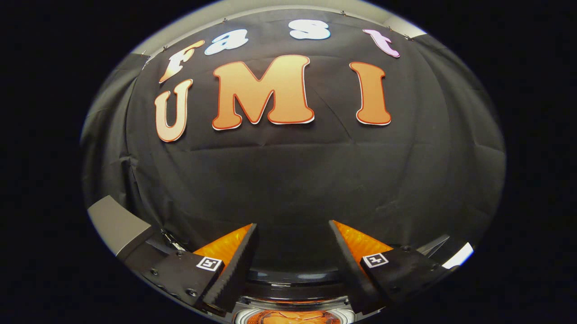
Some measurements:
What depth would a depth sensor at the camera report for pixel [373, 71]? [centimetres] No need to be exact. Number only.
40
What depth would a depth sensor at the camera report for pixel [354, 209]? [centimetres] No need to be exact. Number only.
54
What depth would a depth sensor at the camera report for pixel [189, 157]? [centimetres] No need to be exact. Number only.
51
